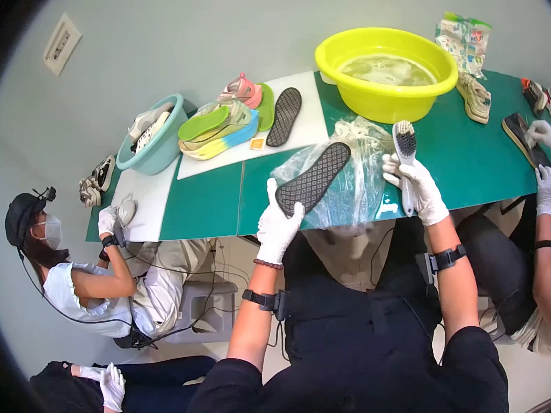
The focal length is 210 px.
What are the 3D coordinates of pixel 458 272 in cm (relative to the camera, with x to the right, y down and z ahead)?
(33.0, 12.4, 26.2)

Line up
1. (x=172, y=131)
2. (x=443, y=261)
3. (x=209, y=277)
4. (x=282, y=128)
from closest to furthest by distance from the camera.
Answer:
(x=443, y=261) → (x=282, y=128) → (x=172, y=131) → (x=209, y=277)

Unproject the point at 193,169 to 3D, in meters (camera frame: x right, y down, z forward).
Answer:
(-0.277, -0.122, 0.661)

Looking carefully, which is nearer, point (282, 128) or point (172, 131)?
point (282, 128)

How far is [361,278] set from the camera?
3.344ft

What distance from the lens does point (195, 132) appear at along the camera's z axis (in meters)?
0.587

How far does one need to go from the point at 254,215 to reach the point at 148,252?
26.29 inches

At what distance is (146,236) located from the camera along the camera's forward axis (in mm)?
633

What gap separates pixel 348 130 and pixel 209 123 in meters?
0.385

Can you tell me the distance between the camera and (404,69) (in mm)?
452

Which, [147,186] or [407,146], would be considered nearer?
[407,146]

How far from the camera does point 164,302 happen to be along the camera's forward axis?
692mm

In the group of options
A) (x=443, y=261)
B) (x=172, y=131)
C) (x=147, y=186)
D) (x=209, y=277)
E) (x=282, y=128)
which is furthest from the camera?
(x=209, y=277)

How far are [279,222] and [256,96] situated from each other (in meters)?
0.442

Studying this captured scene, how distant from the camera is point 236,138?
0.589m

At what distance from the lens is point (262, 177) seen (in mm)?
613

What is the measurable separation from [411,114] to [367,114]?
125 millimetres

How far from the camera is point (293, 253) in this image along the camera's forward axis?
2.764 feet

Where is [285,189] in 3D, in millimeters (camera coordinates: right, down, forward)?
(23, -40, 491)

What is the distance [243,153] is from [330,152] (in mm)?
248

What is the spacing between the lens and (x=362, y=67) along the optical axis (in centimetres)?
50.8

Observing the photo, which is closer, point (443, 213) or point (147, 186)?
point (443, 213)

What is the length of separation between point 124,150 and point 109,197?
0.425 meters
